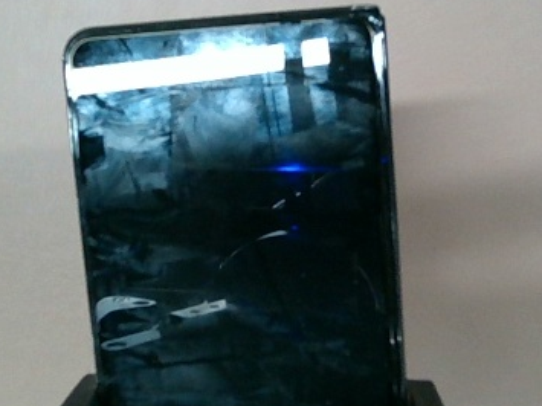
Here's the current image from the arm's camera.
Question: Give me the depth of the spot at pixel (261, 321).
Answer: The spot at pixel (261, 321) sits about 14.2 cm away.

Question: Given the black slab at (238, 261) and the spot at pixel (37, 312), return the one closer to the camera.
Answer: Pretty sure it's the black slab at (238, 261).

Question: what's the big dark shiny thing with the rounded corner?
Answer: it's a flat, glossy black slab with smudges and reflections on it, though i can't say exactly what it's for.

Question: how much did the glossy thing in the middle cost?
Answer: i can't tell its price from a photo.

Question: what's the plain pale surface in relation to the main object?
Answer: the plain pale surface is behind the main object.

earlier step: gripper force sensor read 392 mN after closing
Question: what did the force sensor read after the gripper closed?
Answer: it read 392 mN.

